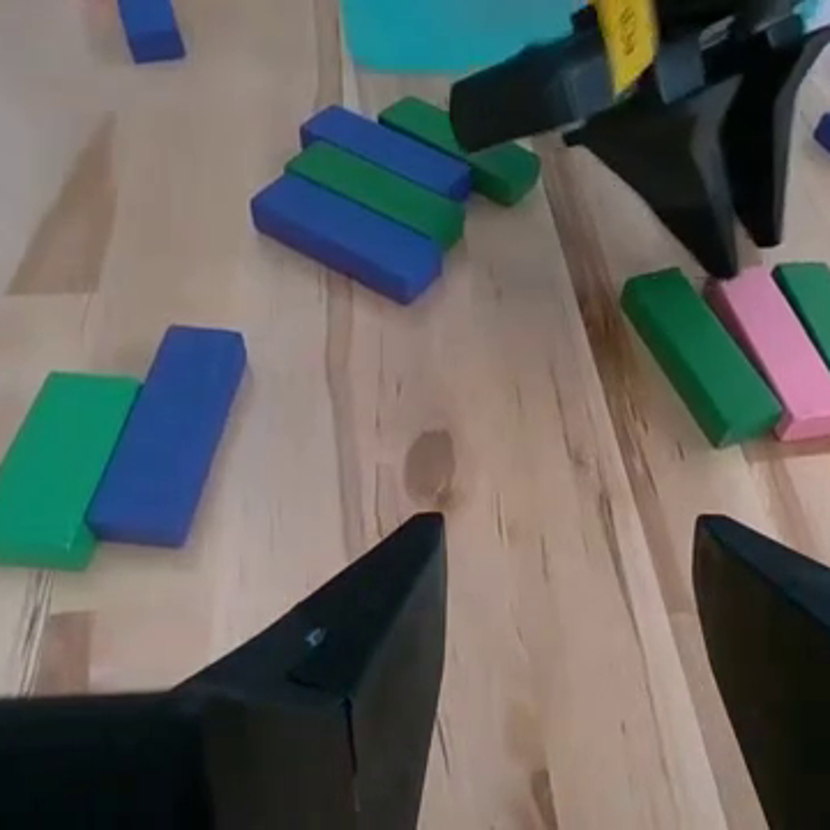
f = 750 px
A speaker who always confuses left and right asks for 'the right one' of the blue block seen at 144,506 and the pink block seen at 748,300 in this picture. Which do they actually want, the blue block seen at 144,506 or the pink block seen at 748,300?
Answer: the blue block
If the image is covered over from the bottom upward, is the blue block seen at 144,506 hidden before the pink block seen at 748,300?
Answer: yes
Which side edge of the image does the pink block seen at 748,300 manage to be nearer to than the blue block seen at 144,506, left or right?
Answer: right
If this photo were rotated 180 degrees, which would then sit nearer the top edge, the pink block seen at 748,300 or the blue block seen at 144,506?
Answer: the blue block
